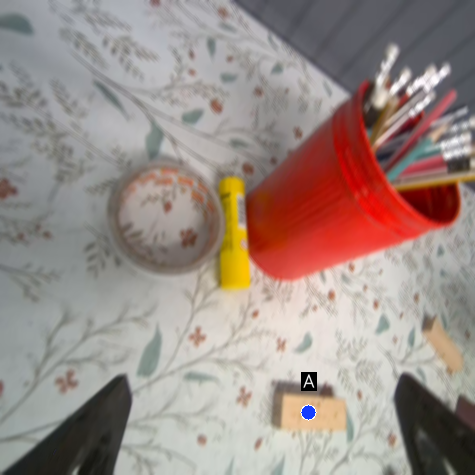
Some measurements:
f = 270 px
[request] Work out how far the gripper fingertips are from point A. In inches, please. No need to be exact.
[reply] About 7 in
